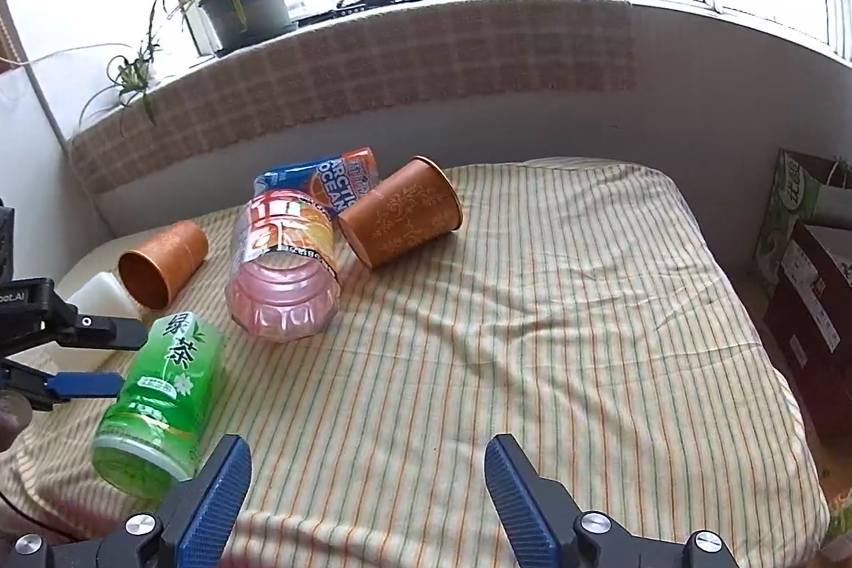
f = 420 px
**If the orange patterned cup @ (408, 209) and the red-orange cup @ (159, 268) were packed into a tray keeping their left-to-right order from the photo, which end would the orange patterned cup @ (408, 209) go in, right or left?
1: right 2: left**
1: right

**Sweeping a vertical line from the image's left edge toward its right, would it reach the orange patterned cup @ (408, 209) before the red-orange cup @ (159, 268)?
1: yes 2: no**
2: no

